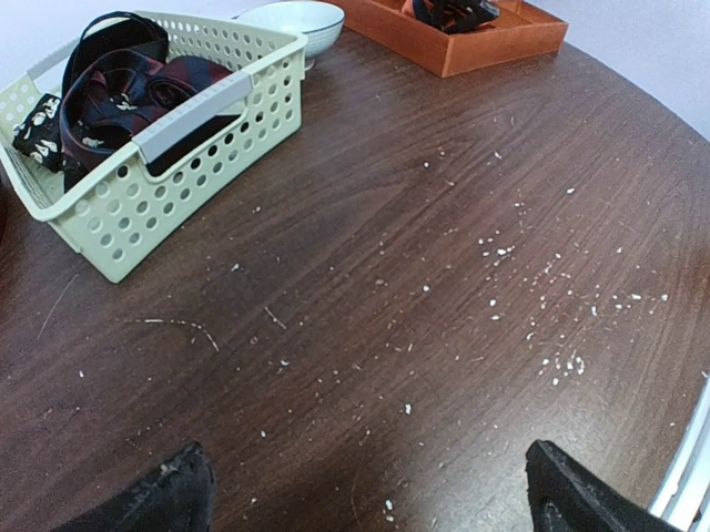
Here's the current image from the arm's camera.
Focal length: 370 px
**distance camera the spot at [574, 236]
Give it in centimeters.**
Estimated at 24.7 centimeters.

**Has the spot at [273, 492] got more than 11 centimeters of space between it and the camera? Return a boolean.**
true

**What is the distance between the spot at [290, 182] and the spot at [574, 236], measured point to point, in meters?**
About 0.213 meters apart.

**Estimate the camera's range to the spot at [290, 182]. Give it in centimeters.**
The spot at [290, 182] sits about 25.9 centimeters away.

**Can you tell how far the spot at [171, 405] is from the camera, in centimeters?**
Depth: 17.5 centimeters.

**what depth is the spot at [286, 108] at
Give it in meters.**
I'd say 0.257 meters.

